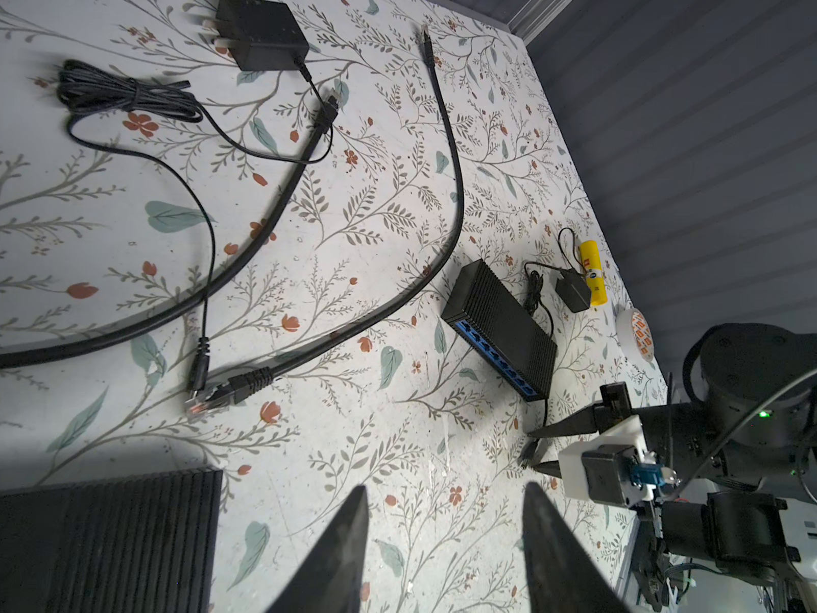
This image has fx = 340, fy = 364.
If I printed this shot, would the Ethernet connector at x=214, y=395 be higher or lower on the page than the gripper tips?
higher
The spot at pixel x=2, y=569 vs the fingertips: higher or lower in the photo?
lower
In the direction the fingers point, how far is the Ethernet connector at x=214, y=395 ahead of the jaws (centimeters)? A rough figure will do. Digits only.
8
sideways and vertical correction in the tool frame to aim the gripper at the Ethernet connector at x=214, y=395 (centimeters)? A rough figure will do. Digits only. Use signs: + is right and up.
-12, -3
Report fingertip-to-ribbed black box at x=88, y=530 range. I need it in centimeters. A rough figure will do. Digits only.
14
